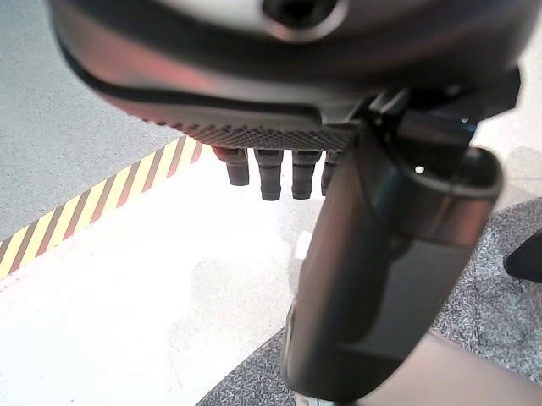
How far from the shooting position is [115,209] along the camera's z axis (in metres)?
0.530

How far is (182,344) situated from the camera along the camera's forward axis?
45.1cm

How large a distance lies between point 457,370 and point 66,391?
23.18 inches

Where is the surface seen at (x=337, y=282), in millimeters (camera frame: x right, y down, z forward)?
(13, 17, 62)

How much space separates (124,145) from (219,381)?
52.0cm

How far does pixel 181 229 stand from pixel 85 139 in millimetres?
320

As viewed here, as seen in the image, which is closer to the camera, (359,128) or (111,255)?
(359,128)

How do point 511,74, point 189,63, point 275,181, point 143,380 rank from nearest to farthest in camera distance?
point 189,63, point 511,74, point 275,181, point 143,380

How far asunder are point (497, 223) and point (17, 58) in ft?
3.948

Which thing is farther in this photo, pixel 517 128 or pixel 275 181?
pixel 517 128

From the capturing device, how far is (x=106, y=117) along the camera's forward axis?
1.936 feet

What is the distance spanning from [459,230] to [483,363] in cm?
9.6

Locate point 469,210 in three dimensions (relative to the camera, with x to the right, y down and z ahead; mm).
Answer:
(36, 0, 50)

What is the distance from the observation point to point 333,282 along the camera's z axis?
62mm

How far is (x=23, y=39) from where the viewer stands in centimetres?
65.6

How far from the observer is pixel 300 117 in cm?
6.1

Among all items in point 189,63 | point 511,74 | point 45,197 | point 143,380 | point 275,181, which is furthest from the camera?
point 45,197

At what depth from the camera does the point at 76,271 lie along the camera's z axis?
48.5cm

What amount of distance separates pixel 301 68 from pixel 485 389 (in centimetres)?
12.3

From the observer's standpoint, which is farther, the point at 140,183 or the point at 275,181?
the point at 140,183

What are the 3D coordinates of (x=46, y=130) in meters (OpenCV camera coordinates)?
(-0.547, -0.186, 0.583)

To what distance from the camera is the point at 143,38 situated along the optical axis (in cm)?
4.7

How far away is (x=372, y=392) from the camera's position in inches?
3.00
